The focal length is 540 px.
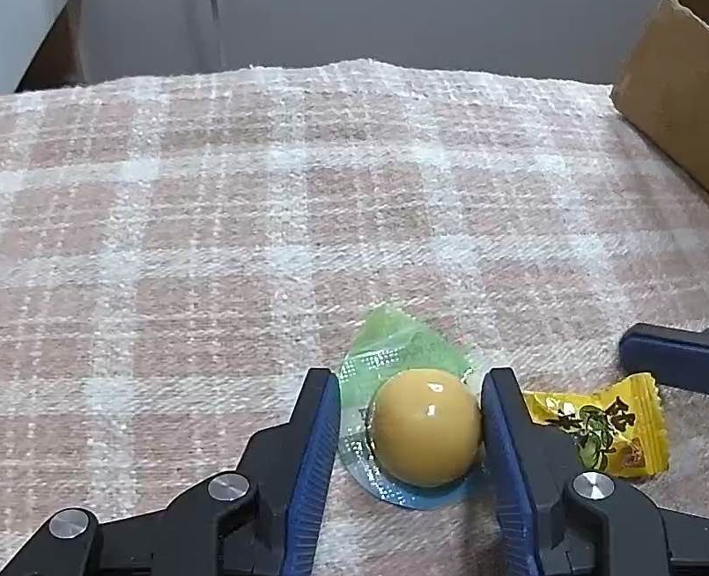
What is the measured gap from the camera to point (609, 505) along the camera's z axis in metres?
0.072

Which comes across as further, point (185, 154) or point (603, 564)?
point (185, 154)

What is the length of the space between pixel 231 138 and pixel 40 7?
375 mm

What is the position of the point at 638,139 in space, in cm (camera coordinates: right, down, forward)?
(11.9, -6.2, 20.0)

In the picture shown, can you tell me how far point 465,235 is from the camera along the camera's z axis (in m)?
0.157

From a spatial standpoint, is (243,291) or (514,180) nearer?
(243,291)

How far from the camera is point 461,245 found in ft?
0.508

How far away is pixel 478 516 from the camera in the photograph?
11.3 centimetres

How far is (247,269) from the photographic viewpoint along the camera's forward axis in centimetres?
14.2

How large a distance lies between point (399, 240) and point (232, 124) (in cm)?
6.8

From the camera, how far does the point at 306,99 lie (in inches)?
7.03

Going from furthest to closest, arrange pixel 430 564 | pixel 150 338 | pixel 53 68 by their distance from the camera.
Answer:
pixel 53 68, pixel 150 338, pixel 430 564

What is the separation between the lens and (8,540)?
0.309 ft

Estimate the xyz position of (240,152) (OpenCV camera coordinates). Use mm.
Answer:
(-36, -42, 164)

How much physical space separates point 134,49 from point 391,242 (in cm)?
55.0

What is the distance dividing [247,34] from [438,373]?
0.555 metres

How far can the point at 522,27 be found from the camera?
0.586 m

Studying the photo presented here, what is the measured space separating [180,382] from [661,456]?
118 millimetres

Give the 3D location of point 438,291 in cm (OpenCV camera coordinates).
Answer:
(2.2, 0.1, 14.5)

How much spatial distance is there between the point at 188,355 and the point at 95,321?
0.089ft

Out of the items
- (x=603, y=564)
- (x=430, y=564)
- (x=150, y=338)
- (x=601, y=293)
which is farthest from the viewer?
(x=601, y=293)

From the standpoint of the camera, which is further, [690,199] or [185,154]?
[690,199]

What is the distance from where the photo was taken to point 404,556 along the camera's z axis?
10.7 cm
